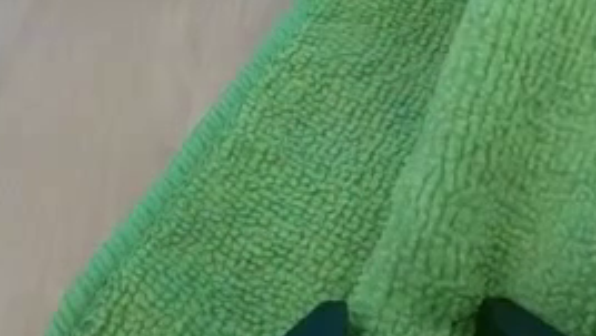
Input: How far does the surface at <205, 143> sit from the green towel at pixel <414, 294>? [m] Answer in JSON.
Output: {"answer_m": 0.047}
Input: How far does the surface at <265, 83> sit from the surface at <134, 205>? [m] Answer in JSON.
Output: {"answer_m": 0.031}
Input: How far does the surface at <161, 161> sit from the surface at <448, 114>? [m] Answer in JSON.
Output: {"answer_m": 0.051}
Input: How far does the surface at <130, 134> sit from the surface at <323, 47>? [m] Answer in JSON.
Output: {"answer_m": 0.038}
